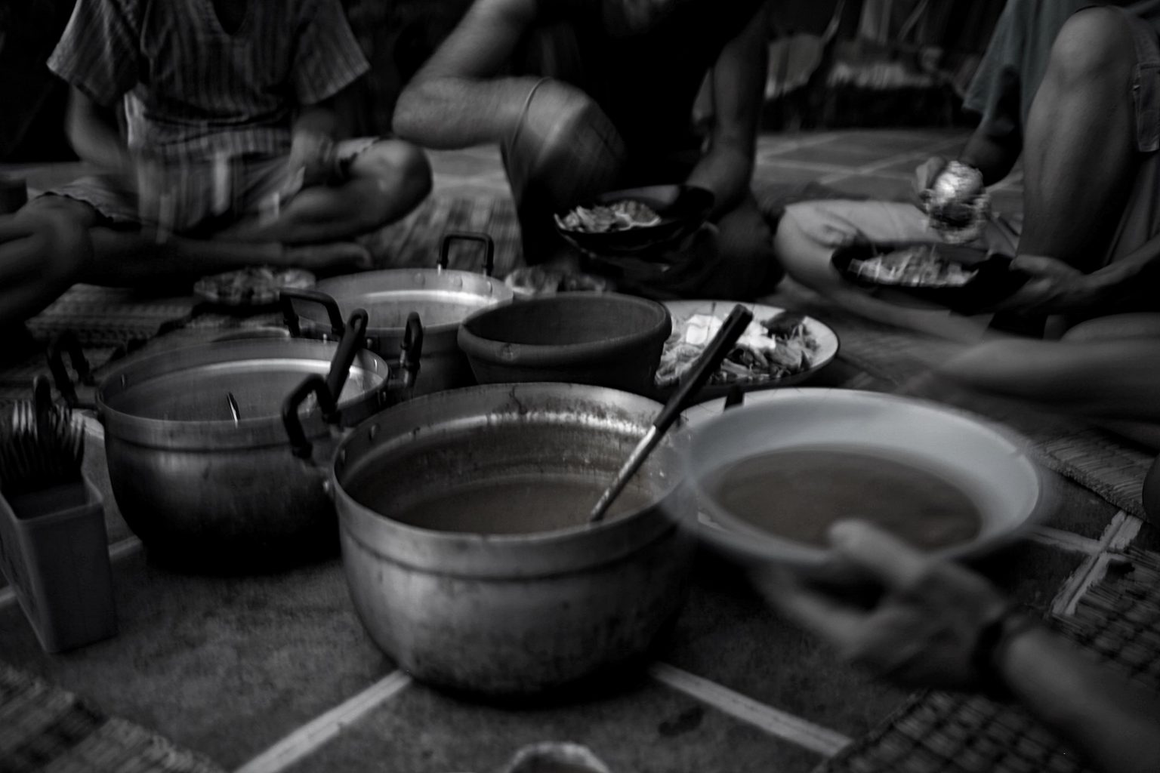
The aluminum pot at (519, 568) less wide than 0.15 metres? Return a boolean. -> False
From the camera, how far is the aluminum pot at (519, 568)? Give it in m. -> 0.96
